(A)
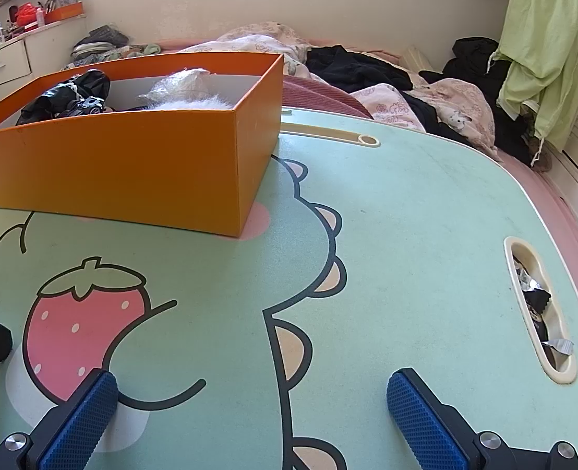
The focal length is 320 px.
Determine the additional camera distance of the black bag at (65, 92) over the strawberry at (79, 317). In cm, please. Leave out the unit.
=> 5.5
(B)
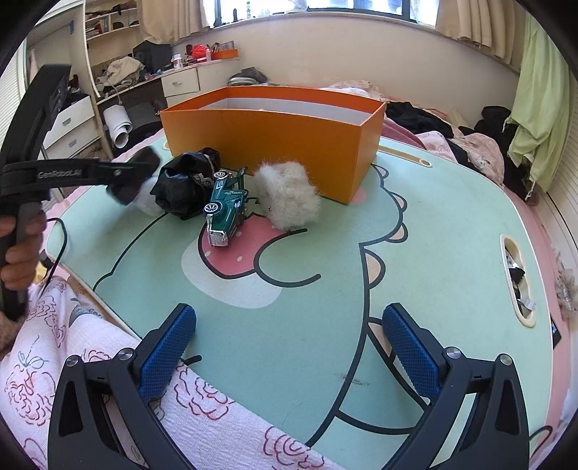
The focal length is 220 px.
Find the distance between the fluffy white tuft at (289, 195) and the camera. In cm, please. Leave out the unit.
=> 14.5
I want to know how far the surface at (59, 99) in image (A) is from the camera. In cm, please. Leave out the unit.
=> 17.5
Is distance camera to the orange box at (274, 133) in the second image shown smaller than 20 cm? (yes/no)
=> yes
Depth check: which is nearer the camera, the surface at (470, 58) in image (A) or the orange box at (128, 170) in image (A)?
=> orange box at (128, 170) in image (A)
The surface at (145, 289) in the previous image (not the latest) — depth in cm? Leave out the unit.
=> 14.1
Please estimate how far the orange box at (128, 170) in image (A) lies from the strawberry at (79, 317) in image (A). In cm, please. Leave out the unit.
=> 7.6
